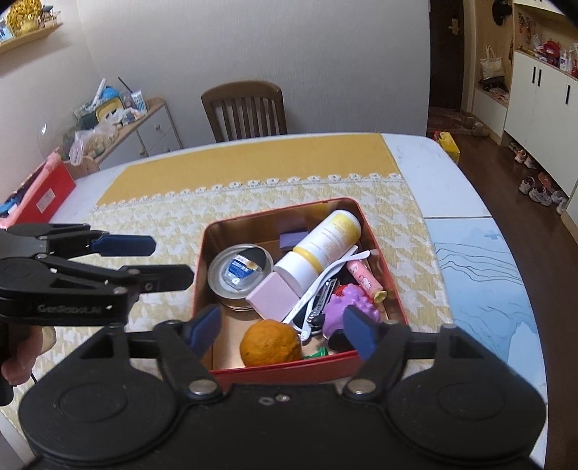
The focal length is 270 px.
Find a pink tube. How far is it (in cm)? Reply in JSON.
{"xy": [358, 270], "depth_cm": 27.3}
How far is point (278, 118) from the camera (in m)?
0.990
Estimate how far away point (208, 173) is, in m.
0.522
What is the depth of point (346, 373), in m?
0.214
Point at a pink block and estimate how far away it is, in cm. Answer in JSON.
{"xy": [271, 299], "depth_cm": 26.9}
